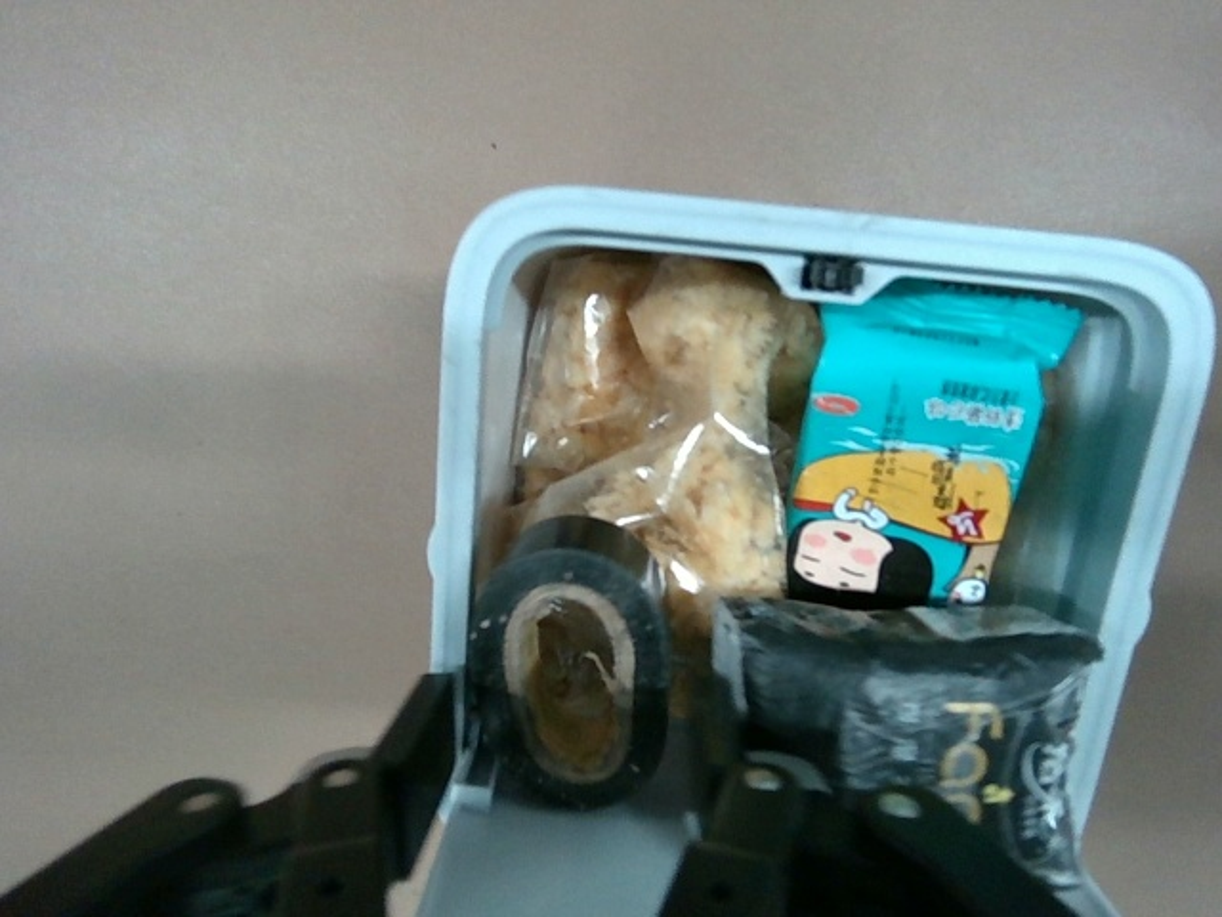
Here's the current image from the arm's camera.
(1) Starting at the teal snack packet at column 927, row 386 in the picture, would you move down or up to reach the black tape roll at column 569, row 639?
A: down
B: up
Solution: A
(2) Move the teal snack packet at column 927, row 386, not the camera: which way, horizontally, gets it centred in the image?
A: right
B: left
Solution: B
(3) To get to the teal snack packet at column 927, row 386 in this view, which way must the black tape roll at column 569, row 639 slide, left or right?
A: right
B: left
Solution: A
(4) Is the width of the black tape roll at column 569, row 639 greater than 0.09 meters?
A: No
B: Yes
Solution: A
